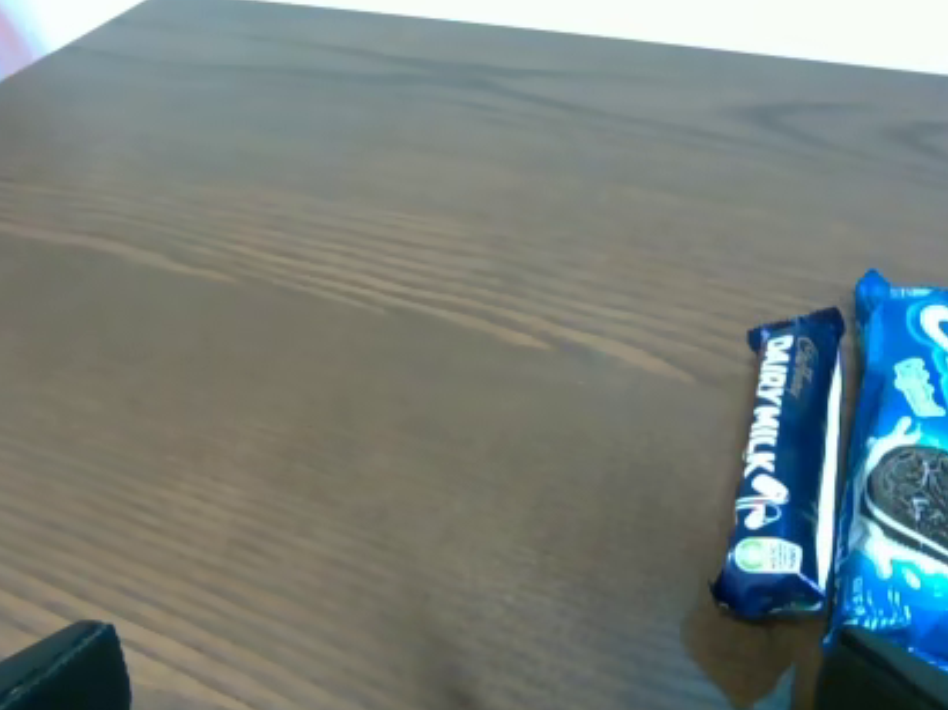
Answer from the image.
Prompt: if the hand moves 190 mm straight ahead, does it still fall short of the blue Oreo packet located at column 923, row 581
(yes/no)
Response: no

Prompt: In this wrist-cam shot, is the blue Oreo packet located at column 923, row 581 on the left or the right side of the fingers?
Response: right

